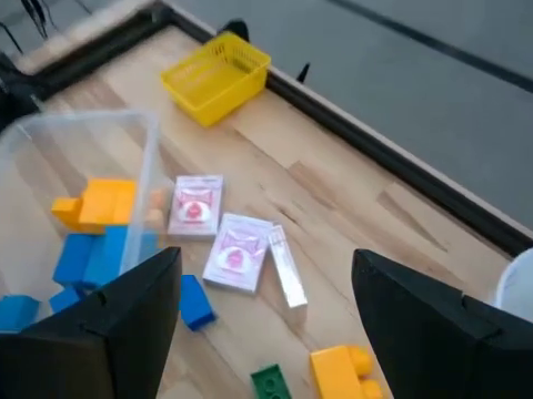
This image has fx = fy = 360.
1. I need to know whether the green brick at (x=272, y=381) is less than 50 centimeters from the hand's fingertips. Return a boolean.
true
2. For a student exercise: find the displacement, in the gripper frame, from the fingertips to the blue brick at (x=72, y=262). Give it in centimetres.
21.3 to the left; 17.3 down; 29.7 forward
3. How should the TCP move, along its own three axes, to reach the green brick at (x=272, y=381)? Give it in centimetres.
2.7 to the right; 24.4 down; 18.1 forward
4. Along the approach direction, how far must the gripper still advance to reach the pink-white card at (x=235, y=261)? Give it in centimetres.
28.9
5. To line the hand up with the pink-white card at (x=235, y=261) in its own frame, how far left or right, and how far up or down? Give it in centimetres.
1.0 to the left; 16.7 down
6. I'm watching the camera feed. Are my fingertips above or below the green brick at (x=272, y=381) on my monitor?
above
